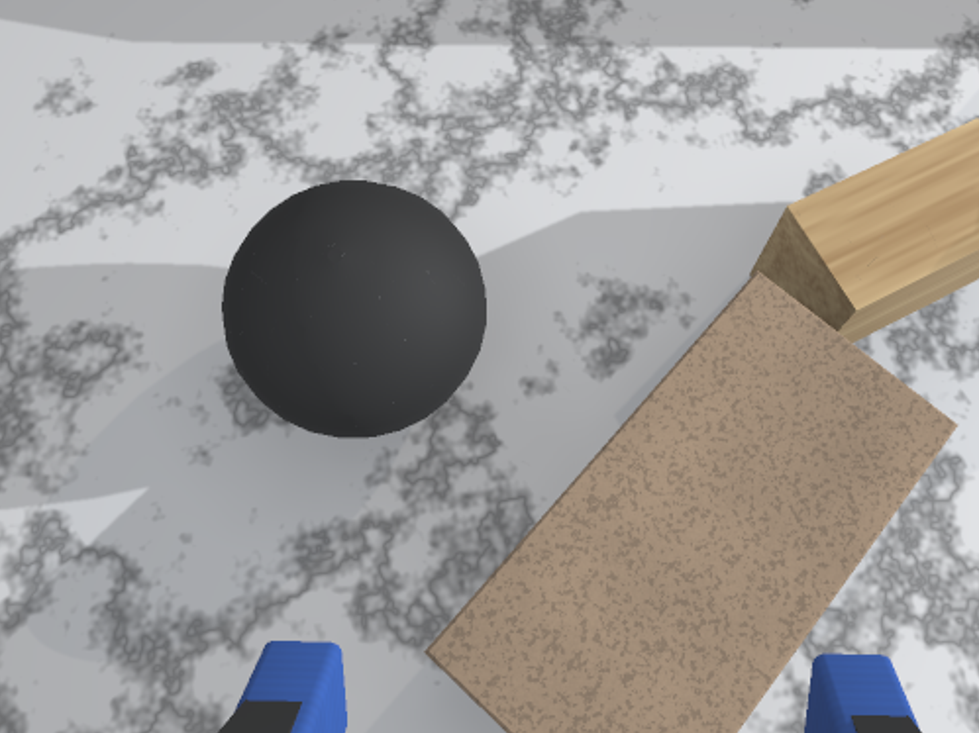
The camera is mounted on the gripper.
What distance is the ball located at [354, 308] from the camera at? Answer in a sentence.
From where the picture was taken, the ball located at [354, 308] is about 0.216 m away.
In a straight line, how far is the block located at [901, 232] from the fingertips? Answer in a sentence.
The distance separating the block located at [901, 232] from the fingertips is 0.166 m.
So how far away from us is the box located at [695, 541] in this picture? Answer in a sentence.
In camera coordinates, the box located at [695, 541] has a depth of 0.211 m.
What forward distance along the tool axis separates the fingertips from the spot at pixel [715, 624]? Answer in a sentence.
In the pointing direction, the distance still to close between the jaws and the spot at pixel [715, 624] is 0.068 m.
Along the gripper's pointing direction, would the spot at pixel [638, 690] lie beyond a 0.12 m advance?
No
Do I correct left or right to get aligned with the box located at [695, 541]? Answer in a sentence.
From the hand's current position, the box located at [695, 541] is to the right.
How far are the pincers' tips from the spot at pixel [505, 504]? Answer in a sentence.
Measured at the fingertips, my distance to the spot at pixel [505, 504] is 0.139 m.
